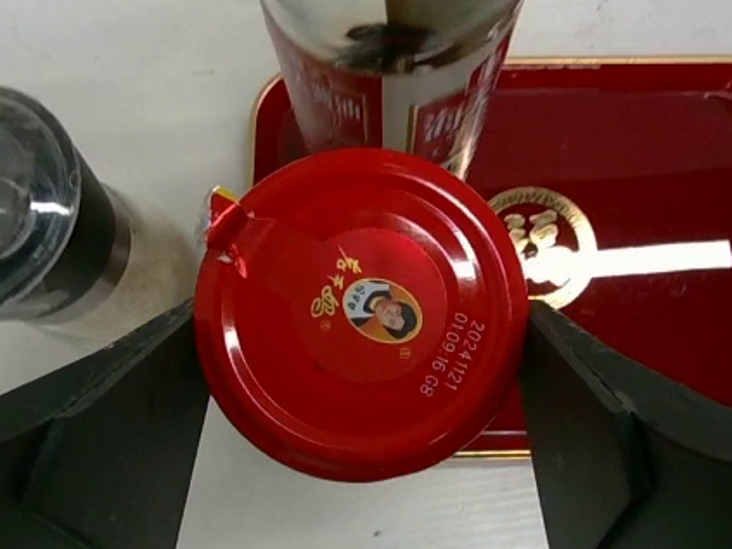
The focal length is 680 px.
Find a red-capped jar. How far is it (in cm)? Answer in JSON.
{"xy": [360, 303], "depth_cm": 13.0}
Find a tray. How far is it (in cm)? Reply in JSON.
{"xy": [649, 182], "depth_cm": 30.0}
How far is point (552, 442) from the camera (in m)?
0.12
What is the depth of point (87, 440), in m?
0.09
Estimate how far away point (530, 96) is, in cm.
30.9
